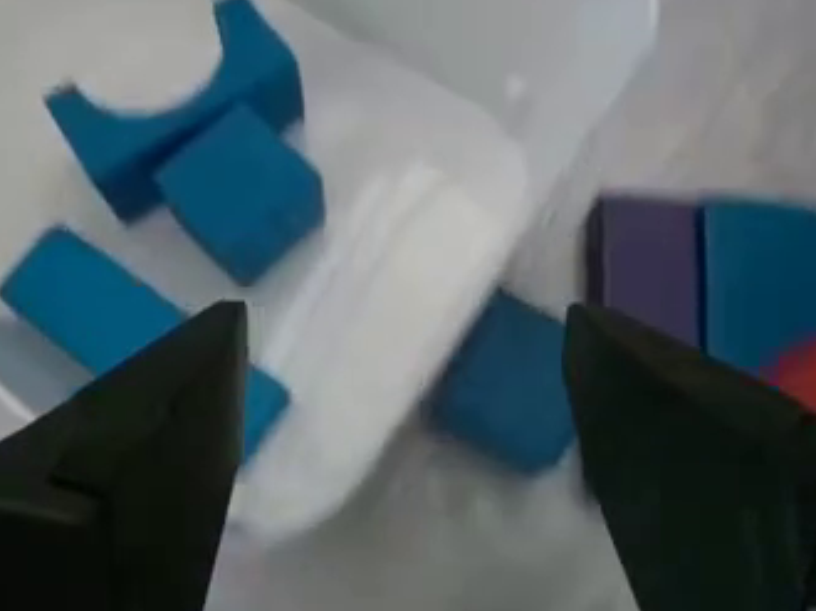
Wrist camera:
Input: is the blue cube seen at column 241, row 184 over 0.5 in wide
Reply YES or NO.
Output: YES
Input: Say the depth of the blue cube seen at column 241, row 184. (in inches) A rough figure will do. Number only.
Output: 8
